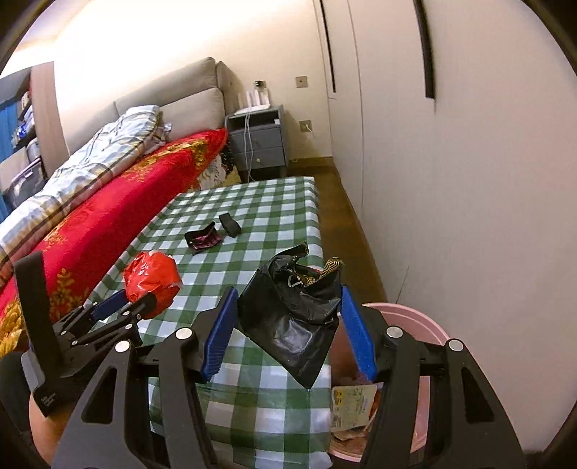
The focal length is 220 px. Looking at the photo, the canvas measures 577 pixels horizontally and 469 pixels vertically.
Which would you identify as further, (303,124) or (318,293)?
(303,124)

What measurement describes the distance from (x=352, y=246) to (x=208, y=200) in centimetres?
58.6

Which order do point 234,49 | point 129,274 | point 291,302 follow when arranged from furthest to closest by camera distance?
1. point 234,49
2. point 129,274
3. point 291,302

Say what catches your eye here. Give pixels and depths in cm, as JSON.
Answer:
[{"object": "pink bin", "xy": [428, 326], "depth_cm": 28.1}]

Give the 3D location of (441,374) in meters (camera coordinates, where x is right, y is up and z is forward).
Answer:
(0.055, -0.049, 0.053)

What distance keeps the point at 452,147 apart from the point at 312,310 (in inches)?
11.40

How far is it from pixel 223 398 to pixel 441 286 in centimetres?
35.9

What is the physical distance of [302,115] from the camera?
4.738 ft

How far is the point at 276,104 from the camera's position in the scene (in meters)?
1.394

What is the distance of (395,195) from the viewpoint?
0.486 metres

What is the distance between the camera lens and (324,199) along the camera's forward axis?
1.229 m

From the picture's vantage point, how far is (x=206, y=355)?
0.215ft

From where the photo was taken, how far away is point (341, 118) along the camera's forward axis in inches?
38.87

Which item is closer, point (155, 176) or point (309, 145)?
point (155, 176)

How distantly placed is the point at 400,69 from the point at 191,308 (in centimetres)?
58.0

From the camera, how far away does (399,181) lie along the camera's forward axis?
1.459 ft

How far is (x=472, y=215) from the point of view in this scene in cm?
20.8

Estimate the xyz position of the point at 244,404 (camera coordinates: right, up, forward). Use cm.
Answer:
(-5.1, -19.3, 19.8)
